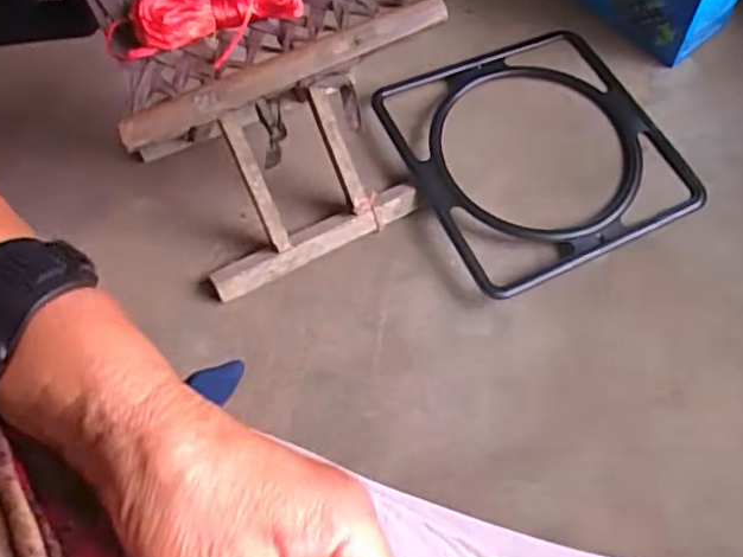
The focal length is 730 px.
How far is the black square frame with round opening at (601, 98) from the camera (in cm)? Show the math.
Opposite edges: (425, 203), (638, 101)
True size ≈ 29.7 cm
Size in the image = sqrt((638 - 425)^2 + (203 - 101)^2) = 236 px
Depth = focal length * true size / size in the image = 730 * 29.7 / 236 = 91.9 cm
